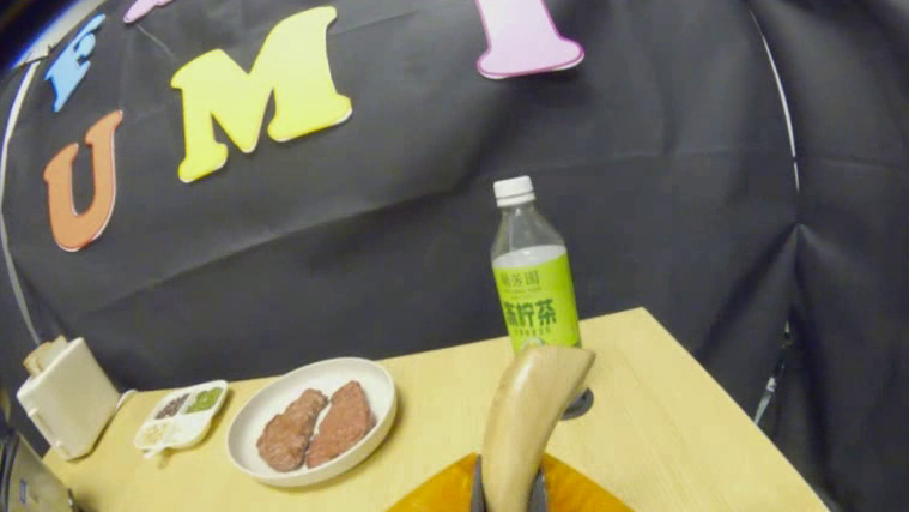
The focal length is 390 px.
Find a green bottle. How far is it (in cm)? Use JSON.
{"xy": [528, 254], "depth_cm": 28.4}
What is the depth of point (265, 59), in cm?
42.6
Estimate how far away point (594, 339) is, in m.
0.436
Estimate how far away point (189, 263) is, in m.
0.521
